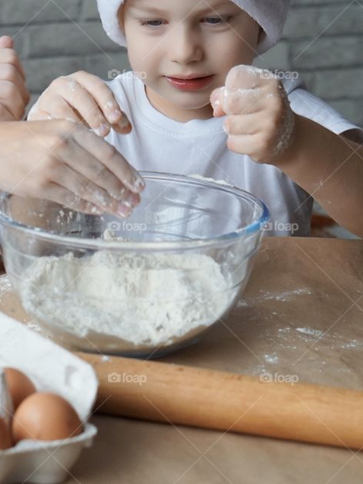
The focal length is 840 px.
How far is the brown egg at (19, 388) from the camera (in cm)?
71.1
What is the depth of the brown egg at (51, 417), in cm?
65.5
